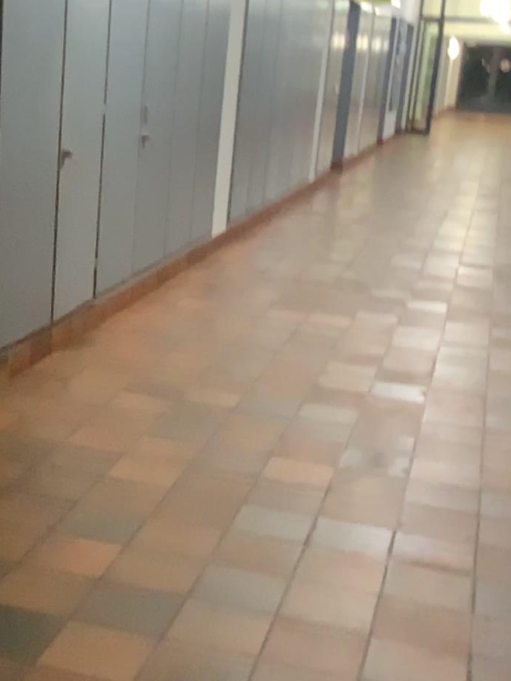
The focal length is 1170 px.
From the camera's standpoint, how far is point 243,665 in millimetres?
2893

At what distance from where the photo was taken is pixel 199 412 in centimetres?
481

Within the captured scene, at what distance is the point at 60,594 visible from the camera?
3.16 m

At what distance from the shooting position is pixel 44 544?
3.45 m

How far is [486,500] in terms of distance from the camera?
4175 mm

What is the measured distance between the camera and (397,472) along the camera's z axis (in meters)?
4.35

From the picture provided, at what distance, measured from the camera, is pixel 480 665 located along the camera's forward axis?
303cm

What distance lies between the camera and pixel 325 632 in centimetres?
311
